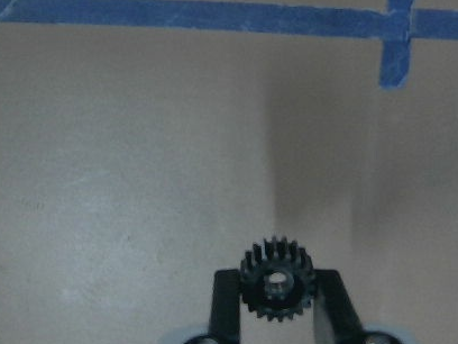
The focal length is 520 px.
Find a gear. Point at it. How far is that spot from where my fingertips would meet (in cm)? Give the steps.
Where the fingertips would meet: pixel (276, 302), depth ~ 16.0 cm
Gear: pixel (276, 269), depth ~ 15.4 cm
Forward = object depth - fingertip depth = 15.4 - 16.0 = -0.6 cm
Right of the fingertips ~ 0.0 cm
Down from the fingertips ~ -1.2 cm
Straight-line distance = sqrt(forward**2 + right**2 + down**2) = sqrt((-0.6)**2 + 0.0**2 + (-1.2)**2) = 1.3 cm
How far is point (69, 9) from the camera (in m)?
0.188
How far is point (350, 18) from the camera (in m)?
0.181
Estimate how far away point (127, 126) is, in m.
0.192
